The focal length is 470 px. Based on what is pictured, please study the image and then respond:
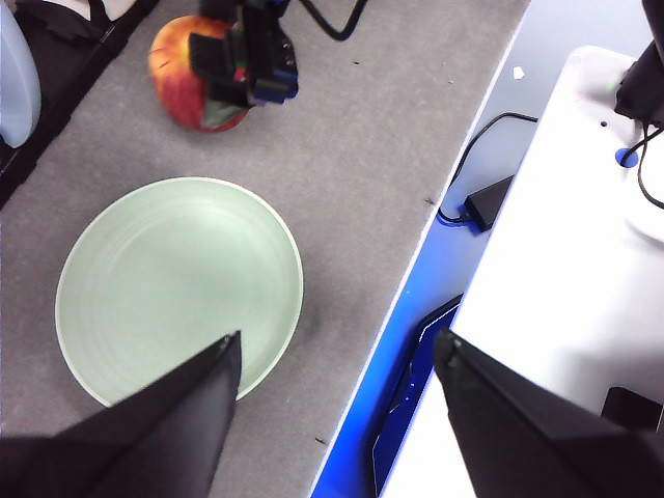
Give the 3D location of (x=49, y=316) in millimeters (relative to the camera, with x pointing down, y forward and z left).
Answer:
(58, 408, 250)

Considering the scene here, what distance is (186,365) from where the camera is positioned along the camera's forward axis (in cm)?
10.7

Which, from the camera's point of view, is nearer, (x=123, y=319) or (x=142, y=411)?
(x=142, y=411)

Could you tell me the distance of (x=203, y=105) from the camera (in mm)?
391

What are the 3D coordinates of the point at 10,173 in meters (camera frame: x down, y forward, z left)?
(-0.070, 0.433, 0.302)

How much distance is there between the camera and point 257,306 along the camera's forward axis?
39.4 centimetres

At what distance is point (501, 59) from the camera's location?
0.456 meters

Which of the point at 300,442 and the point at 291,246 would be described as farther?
the point at 291,246

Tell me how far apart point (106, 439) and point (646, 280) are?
16.48 inches

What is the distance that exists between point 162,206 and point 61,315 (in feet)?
0.387

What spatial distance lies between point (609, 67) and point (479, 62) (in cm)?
11.5

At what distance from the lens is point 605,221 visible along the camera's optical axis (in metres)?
0.398

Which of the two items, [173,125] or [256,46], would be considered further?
[173,125]

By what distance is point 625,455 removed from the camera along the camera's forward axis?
0.061m

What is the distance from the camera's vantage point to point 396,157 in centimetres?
43.2

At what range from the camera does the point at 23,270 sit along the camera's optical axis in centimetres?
42.3

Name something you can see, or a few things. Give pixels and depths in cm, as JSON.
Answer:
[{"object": "green plate", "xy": [177, 285], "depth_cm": 40.4}, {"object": "apple", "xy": [188, 78], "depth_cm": 37.9}]

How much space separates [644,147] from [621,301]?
0.138 m
